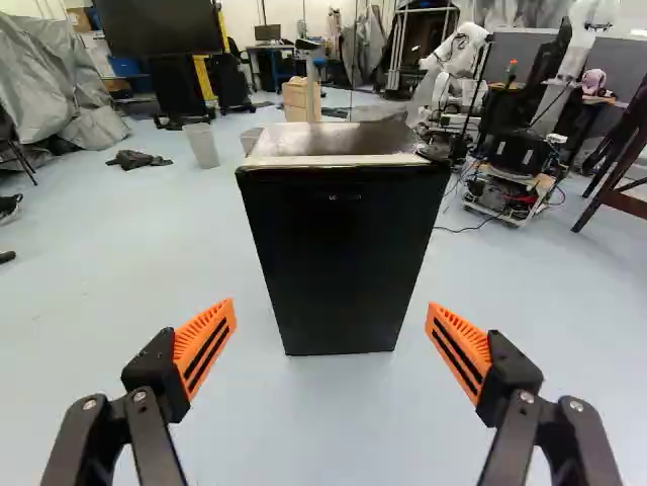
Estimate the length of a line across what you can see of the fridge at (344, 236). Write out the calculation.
Real size ~ 45.9 cm
Endpoints: (254, 241), (431, 232)
Apparent size = sqrt((431 - 254)**2 + (241 - 232)**2) = 177 px
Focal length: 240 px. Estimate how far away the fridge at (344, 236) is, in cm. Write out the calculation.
Depth = focal length * real size / apparent size = 240 * 45.9 / 177 = 62.2 cm
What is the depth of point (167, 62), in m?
3.39
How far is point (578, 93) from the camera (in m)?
1.75
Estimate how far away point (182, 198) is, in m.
2.07
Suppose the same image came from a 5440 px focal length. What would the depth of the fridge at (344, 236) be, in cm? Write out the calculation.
Depth = focal length * real size / apparent size = 5440 * 45.9 / 177 = 1410.7 cm
